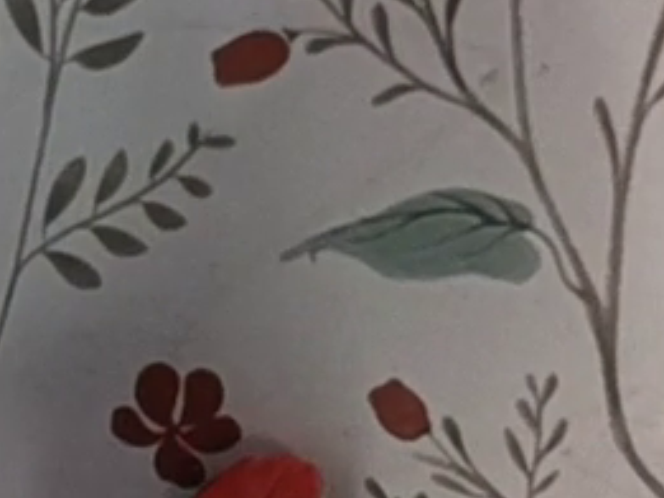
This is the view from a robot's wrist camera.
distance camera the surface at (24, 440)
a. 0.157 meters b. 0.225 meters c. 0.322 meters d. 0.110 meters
d
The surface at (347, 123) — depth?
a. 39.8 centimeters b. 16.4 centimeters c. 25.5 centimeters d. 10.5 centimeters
d
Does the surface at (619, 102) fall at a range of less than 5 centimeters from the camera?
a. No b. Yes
a
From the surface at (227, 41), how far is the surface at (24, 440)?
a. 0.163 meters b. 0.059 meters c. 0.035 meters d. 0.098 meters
b
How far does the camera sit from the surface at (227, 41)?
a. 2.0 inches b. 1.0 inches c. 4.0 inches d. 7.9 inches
c
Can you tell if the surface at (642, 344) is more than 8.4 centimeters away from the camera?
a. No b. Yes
b
